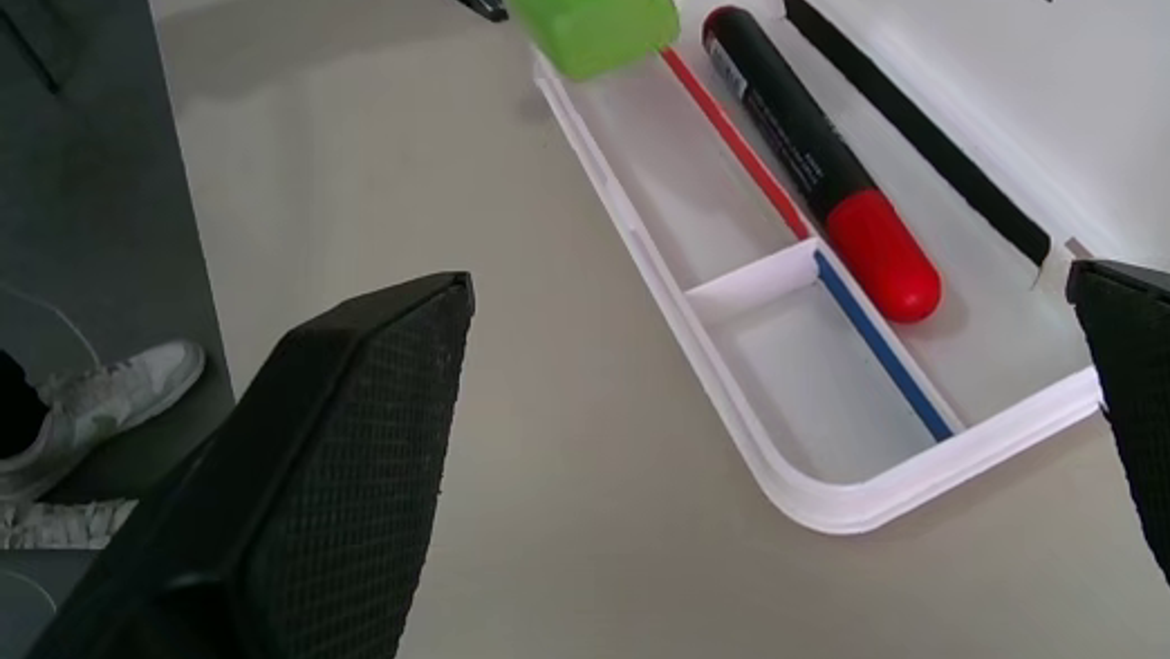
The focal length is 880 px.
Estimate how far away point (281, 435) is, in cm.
6.4
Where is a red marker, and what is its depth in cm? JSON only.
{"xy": [819, 162], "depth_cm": 23.5}
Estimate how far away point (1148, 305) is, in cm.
8.6
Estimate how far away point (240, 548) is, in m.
0.055
